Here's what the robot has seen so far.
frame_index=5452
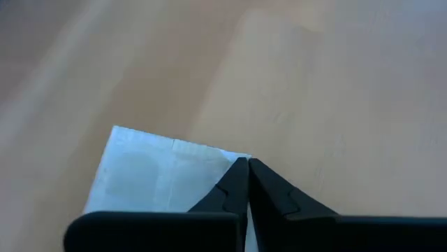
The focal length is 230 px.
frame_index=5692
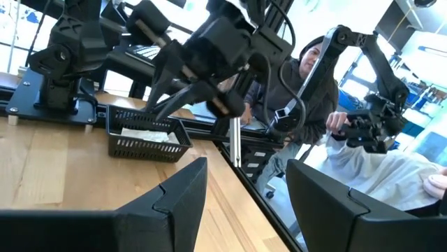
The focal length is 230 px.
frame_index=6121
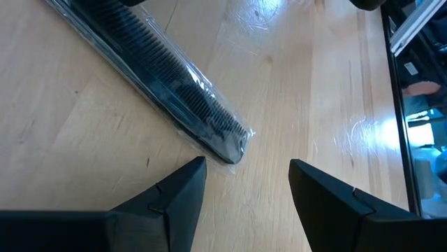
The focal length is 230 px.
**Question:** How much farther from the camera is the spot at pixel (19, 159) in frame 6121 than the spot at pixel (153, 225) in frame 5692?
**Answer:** 2.4 centimeters

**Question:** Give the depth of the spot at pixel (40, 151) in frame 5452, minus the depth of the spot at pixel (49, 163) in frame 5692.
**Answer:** -22.0 centimeters

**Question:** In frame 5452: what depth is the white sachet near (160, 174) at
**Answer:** 11.0 centimeters

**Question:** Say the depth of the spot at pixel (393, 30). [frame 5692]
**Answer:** 392.0 centimeters

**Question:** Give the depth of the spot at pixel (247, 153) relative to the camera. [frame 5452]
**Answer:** 11.4 centimeters

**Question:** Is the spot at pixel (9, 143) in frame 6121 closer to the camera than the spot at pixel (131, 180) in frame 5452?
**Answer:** yes

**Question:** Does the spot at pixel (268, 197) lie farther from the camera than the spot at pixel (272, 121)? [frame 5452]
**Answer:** no

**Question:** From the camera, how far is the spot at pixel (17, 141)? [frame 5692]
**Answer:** 34.2 centimeters

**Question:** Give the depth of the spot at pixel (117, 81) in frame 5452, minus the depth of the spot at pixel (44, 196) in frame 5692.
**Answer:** -16.2 centimeters

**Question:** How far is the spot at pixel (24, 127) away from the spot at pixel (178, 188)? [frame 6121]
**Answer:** 5.5 centimeters

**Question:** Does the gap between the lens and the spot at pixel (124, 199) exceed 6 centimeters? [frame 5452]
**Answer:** yes

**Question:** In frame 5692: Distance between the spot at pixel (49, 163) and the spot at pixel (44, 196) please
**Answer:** 6.5 centimeters

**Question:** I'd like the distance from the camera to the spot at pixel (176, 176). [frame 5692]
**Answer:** 8.2 centimeters

